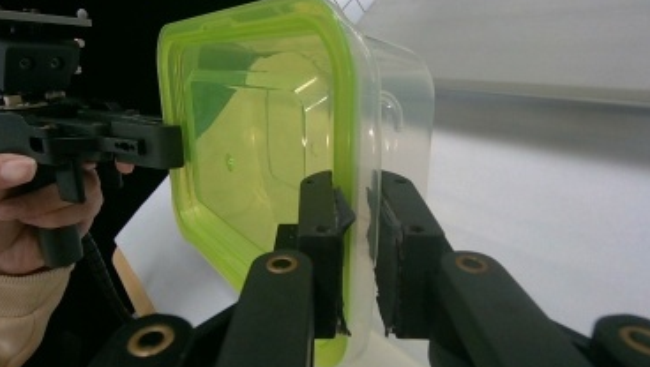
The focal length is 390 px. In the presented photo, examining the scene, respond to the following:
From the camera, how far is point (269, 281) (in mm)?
64

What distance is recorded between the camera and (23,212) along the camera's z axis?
22.7cm

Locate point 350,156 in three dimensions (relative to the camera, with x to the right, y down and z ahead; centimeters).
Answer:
(0.6, -0.7, 9.3)

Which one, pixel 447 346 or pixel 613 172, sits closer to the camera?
pixel 447 346

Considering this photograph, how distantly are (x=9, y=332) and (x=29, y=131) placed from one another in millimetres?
182

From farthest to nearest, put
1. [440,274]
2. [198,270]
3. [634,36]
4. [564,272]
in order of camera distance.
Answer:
[198,270] → [634,36] → [564,272] → [440,274]

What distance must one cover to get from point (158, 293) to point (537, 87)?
379mm

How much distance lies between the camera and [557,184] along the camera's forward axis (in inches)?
8.72

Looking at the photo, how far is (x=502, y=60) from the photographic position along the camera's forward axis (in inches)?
10.96

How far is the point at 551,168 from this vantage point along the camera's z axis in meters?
0.228

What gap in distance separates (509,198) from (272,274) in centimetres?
20.7

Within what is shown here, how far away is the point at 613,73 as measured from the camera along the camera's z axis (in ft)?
0.735

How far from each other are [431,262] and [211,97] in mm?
151

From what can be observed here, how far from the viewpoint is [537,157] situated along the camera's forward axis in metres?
0.237

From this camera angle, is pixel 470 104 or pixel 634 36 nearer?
pixel 634 36

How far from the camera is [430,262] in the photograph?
2.95 inches

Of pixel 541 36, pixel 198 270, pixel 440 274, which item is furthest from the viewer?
pixel 198 270

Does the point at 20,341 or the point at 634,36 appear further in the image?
the point at 20,341

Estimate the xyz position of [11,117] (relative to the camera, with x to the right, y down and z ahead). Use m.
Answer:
(-0.166, -0.035, 0.200)

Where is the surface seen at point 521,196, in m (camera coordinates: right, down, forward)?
(0.117, 0.008, 0.229)

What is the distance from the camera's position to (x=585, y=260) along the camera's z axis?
0.192 metres

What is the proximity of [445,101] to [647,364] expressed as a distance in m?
0.278
